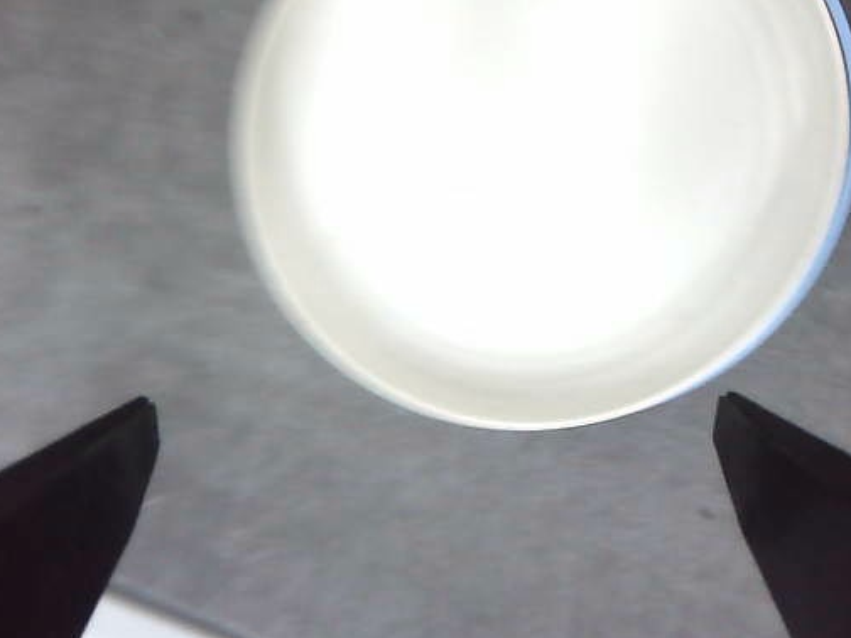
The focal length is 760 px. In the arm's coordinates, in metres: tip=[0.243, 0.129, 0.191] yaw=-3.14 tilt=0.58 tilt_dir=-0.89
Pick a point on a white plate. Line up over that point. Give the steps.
White plate: at (547, 129)
Spot straight below the gripper: (606, 351)
Offset right in the picture ≈ -0.021 m
Offset up in the picture ≈ 0.082 m
Picture right, in the arm's axes = (cos(yaw), sin(yaw)) = (cos(-3.14), sin(-3.14)) = (-1.000, -0.002)
Picture up, in the arm's axes = (-sin(yaw), cos(yaw)) = (0.002, -1.000)
Move = offset right × picture right + offset up × picture up = -0.021 × (-1.000, -0.002) + 0.082 × (0.002, -1.000) = (0.021, -0.082) m
New position = tip + move = (0.243, 0.129) + (0.021, -0.082) = (0.264, 0.047) m
Length of the move = √(0.021² + (-0.082)²) = 0.085 m
Lined up to begin with (within 0.02 m)? 0.085 ≥ 0.02, so no
